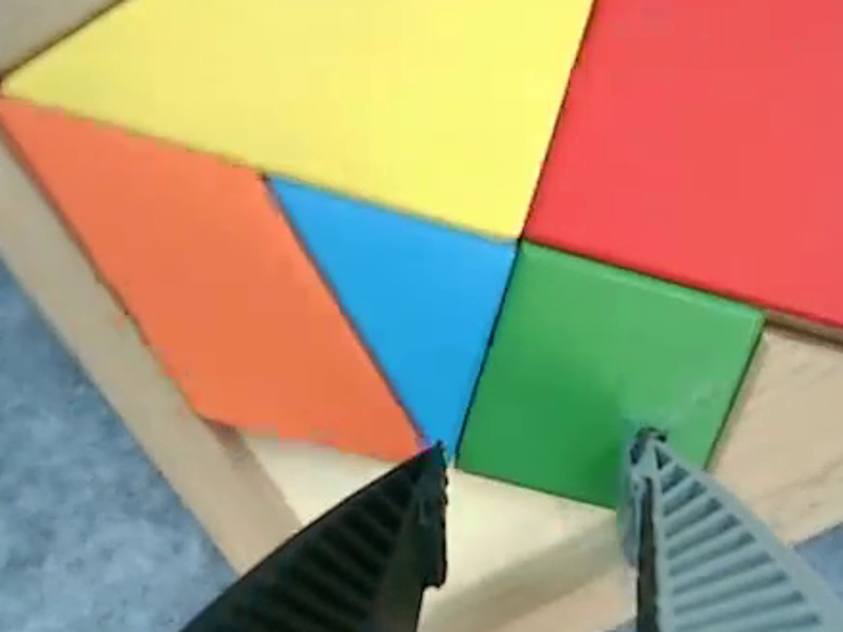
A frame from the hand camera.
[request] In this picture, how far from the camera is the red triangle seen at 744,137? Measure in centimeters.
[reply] Around 11.1 centimeters
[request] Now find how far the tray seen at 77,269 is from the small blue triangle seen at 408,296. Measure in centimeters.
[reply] Around 4.5 centimeters
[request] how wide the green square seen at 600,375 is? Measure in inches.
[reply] Around 1.4 inches
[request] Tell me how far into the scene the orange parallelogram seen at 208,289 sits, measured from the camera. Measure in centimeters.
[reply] Around 11.8 centimeters
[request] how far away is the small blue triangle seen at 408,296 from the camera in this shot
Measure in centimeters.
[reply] Around 11.9 centimeters
